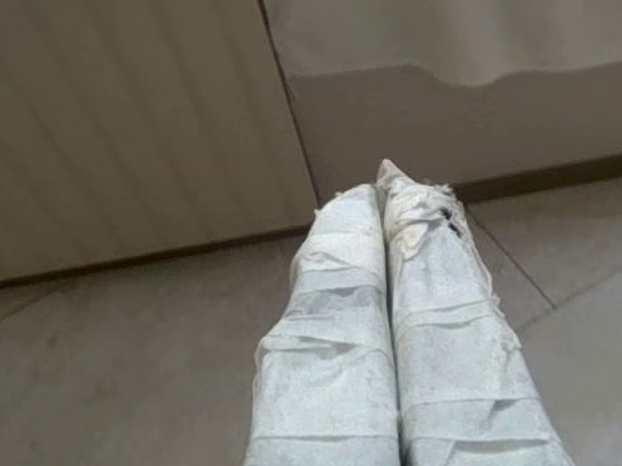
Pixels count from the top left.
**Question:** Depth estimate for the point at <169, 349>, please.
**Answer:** 820mm

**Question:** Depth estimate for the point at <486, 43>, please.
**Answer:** 623mm

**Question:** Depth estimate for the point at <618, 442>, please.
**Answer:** 676mm

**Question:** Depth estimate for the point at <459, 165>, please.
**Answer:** 790mm

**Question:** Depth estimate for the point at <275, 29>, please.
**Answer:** 625mm

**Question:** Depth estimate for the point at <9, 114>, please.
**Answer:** 666mm

